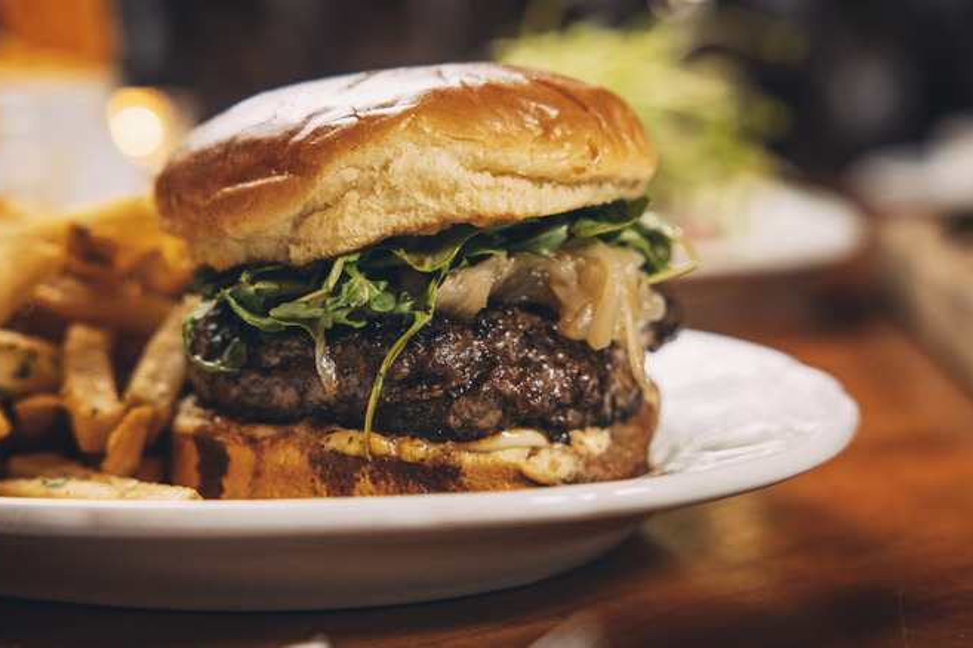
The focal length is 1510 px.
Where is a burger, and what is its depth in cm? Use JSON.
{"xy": [418, 286], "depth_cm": 33.6}
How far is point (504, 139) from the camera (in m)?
0.324
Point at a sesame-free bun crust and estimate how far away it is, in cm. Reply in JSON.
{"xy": [396, 162], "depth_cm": 32.4}
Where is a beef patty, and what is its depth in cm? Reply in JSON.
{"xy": [427, 376], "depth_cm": 33.1}
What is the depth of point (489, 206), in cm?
32.7
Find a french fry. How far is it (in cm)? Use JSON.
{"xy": [91, 488], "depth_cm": 32.7}
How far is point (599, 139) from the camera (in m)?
0.339
